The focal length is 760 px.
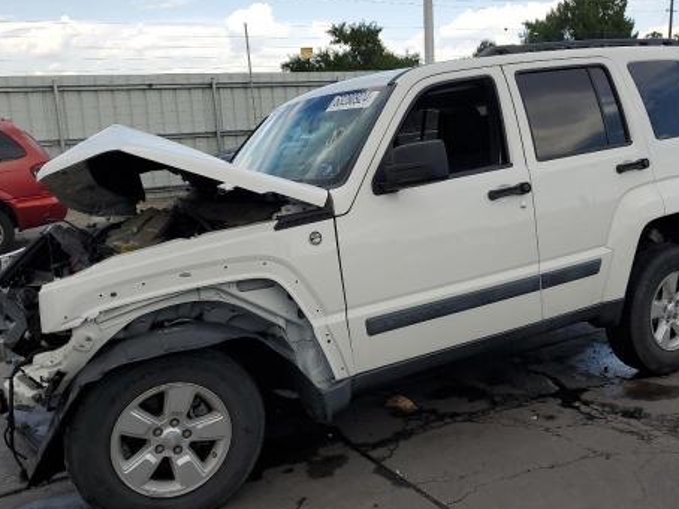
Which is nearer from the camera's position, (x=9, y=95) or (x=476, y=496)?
(x=476, y=496)

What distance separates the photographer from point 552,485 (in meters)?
3.43

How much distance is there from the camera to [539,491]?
3389mm

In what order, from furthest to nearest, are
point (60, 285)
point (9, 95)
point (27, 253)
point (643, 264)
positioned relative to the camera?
point (9, 95) > point (643, 264) > point (27, 253) > point (60, 285)

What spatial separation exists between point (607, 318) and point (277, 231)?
2229 millimetres

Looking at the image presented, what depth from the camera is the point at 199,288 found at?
3.27m

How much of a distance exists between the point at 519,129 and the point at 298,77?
15.3m

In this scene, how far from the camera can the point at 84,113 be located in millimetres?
16645

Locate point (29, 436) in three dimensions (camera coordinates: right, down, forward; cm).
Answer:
(-142, 83, 348)

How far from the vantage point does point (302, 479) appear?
3679 millimetres

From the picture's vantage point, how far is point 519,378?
4.89 meters

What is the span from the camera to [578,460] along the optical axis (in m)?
3.68

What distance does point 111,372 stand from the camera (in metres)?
3.15

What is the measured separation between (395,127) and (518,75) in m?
0.88

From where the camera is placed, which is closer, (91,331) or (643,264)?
(91,331)

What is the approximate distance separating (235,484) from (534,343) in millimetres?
2870

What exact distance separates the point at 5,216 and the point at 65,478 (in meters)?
7.49

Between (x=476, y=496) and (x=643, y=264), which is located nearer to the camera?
(x=476, y=496)

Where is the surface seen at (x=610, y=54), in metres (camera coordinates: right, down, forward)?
(1.63, -1.19, 4.55)

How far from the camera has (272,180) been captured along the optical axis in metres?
3.37

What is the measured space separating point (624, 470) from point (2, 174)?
30.2 ft

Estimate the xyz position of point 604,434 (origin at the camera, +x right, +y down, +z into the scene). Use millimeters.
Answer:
(1403, 952, 3949)

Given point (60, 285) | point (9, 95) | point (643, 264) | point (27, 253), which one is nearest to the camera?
point (60, 285)
